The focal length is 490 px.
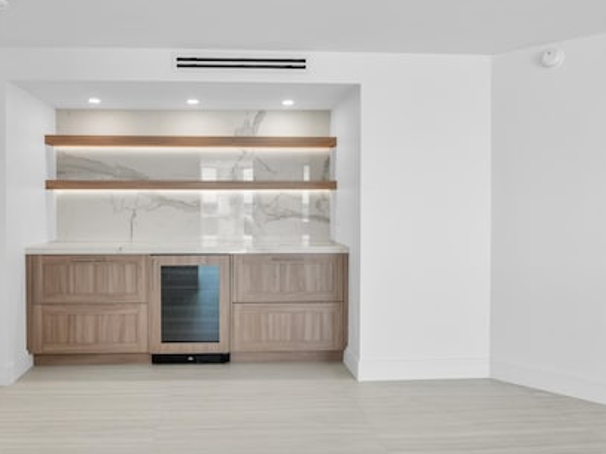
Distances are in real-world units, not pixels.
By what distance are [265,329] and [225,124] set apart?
72.6 inches

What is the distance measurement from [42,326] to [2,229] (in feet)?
2.78

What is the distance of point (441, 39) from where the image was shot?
3.29m

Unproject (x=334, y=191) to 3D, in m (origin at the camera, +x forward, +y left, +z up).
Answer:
(4.38, -0.26, 0.32)

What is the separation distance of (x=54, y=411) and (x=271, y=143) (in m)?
2.57

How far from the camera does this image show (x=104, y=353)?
368 centimetres

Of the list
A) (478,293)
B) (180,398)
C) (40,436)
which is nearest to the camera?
(40,436)

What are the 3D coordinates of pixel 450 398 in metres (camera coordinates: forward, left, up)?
(3.38, -0.94, -1.11)

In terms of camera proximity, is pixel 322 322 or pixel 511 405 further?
pixel 322 322

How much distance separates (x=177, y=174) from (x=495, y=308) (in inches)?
109

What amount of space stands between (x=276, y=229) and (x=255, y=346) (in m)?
1.11

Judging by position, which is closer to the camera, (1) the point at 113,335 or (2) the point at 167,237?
(1) the point at 113,335

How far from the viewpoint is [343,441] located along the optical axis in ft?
8.91

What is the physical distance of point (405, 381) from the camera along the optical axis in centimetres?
364

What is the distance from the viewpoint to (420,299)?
144 inches

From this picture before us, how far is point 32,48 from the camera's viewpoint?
3.11 m

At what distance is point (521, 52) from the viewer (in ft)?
11.6

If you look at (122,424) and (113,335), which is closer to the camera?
(122,424)

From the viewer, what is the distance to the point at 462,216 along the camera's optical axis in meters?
3.69

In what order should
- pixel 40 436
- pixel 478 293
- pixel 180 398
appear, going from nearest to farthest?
1. pixel 40 436
2. pixel 180 398
3. pixel 478 293

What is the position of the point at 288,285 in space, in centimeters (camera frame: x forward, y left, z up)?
(387, 13, -45)

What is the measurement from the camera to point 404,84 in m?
3.56

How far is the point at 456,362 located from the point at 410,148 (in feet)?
5.18
